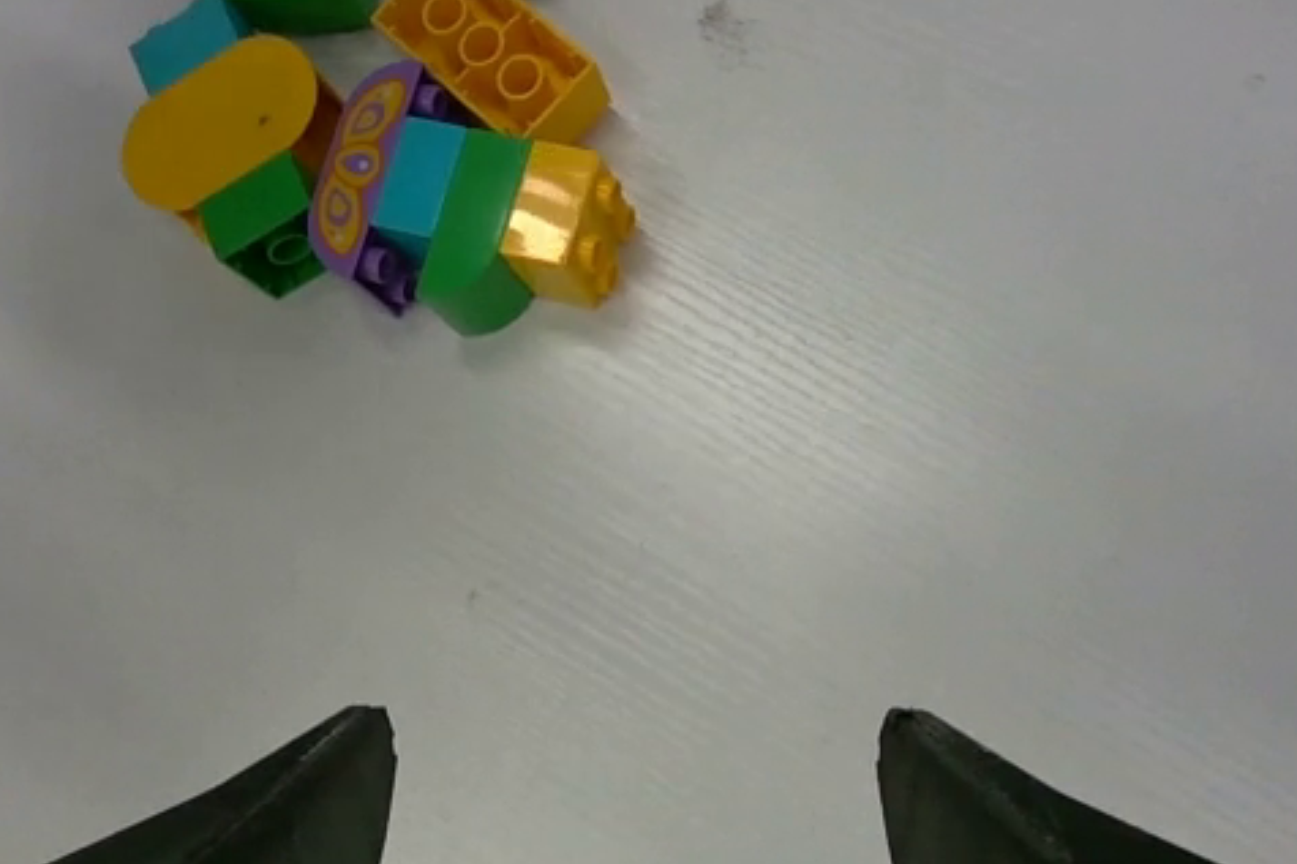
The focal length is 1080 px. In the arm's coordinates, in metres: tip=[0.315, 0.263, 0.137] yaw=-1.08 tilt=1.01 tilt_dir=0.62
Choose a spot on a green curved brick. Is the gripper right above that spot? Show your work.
Green curved brick: pixel (467, 284)
Where the gripper would land: (744, 734)
Offset right in the image ~ -0.066 m
Offset up in the image ~ 0.115 m
Image right, in the arm's axes = (cos(yaw), sin(yaw)) = (cos(-1.08), sin(-1.08)) = (0.471, -0.882)
Image up, in the arm's axes = (-sin(yaw), cos(yaw)) = (0.882, 0.471)
Move = offset right * image right + offset up * image up = -0.066 * (0.471, -0.882) + 0.115 * (0.882, 0.471) = (0.070, 0.112) m
New position = tip + move = (0.315, 0.263) + (0.070, 0.112) = (0.385, 0.375) m
Distance to move = sqrt(0.070**2 + 0.112**2) = 0.132 m
Lined up (within 0.02 m)? 0.132 >= 0.02, so no
